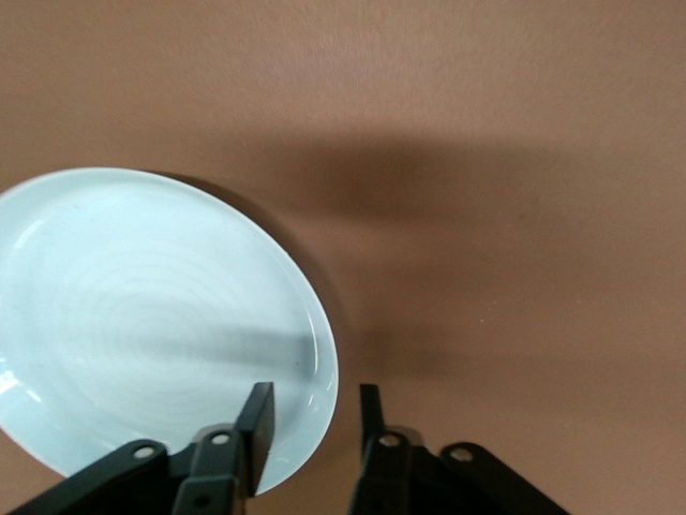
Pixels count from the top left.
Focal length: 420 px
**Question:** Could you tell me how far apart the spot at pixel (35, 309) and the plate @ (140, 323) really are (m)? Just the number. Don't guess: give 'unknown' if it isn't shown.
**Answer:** 0.05

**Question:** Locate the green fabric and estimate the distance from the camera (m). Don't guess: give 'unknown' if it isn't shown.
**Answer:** unknown

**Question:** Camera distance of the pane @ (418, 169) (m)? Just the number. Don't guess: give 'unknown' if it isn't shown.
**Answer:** unknown

